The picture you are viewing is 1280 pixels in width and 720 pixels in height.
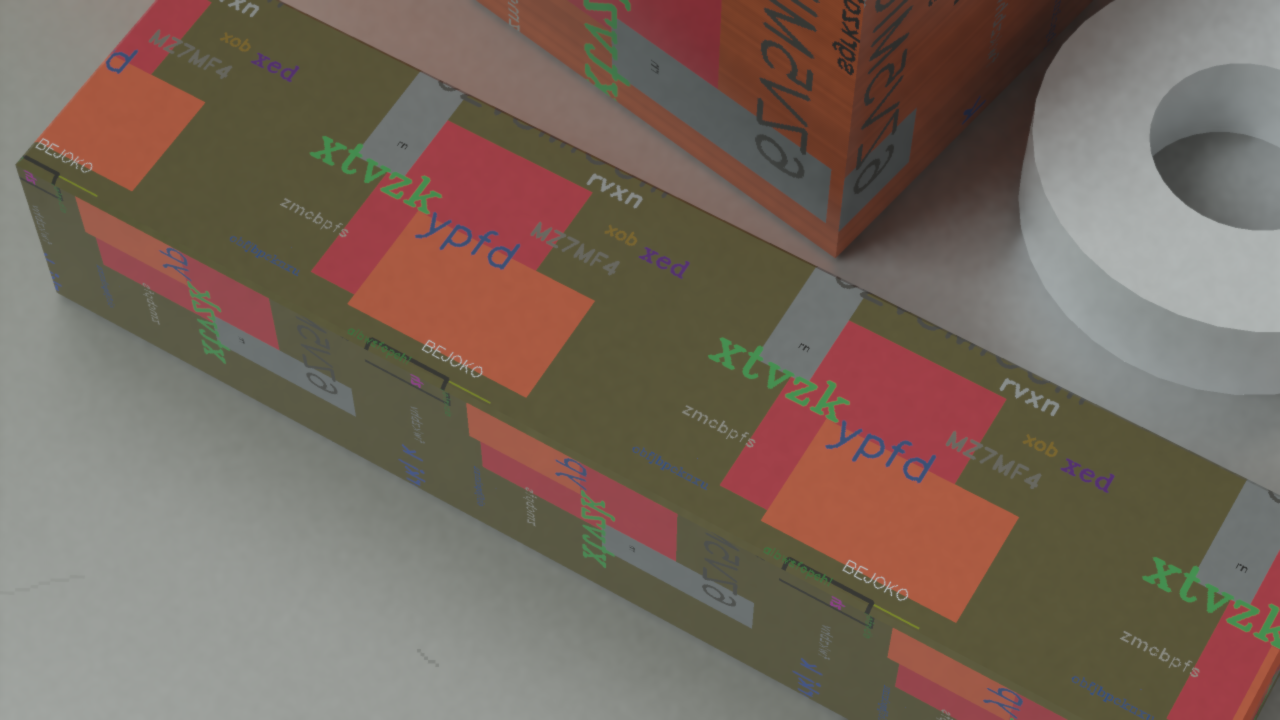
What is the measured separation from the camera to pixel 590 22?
46.7cm

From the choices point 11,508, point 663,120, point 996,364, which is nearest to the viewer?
point 996,364

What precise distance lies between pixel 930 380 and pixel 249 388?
0.11m

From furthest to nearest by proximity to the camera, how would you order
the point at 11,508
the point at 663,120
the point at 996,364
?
the point at 663,120 → the point at 11,508 → the point at 996,364

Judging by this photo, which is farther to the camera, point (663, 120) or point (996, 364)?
point (663, 120)

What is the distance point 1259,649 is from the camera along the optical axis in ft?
1.27

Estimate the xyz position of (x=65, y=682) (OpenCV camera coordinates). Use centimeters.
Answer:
(-8.5, 4.8, 42.7)

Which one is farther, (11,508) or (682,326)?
(11,508)

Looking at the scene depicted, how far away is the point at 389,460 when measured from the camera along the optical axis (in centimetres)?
44.0

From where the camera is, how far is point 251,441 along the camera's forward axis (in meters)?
0.45

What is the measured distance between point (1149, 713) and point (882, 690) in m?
0.04

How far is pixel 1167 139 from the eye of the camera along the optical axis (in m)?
0.47

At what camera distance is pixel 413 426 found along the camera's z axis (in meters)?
0.42

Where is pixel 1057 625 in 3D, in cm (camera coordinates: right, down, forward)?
(5.6, 3.6, 39.0)

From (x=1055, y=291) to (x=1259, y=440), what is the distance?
0.04 m

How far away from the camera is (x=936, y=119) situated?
0.46 m

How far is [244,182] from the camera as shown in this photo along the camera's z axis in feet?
1.40

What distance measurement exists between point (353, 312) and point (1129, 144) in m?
0.13

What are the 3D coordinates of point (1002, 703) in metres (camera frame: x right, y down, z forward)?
(0.049, 0.047, 0.391)

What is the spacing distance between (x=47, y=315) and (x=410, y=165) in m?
0.07

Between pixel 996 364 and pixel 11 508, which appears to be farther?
pixel 11 508

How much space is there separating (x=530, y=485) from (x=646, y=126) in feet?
0.27

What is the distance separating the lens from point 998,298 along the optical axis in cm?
46.1
